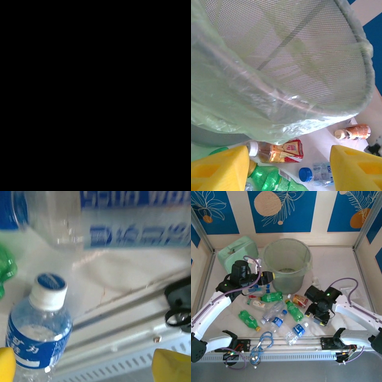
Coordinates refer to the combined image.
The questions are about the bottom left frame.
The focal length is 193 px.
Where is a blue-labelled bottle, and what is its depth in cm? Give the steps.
Position in the image: (39, 338)
Edge pixels: (6, 338), (70, 334)
Size in the image = sqrt((70 - 6)**2 + (338 - 334)**2) = 64 px
Real size ~ 6.1 cm
Distance from the camera = focal length * real size / size in the image = 193 * 6.1 / 64 = 18.4 cm
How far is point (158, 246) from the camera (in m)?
0.121
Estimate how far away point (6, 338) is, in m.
0.187
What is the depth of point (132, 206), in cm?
10.4
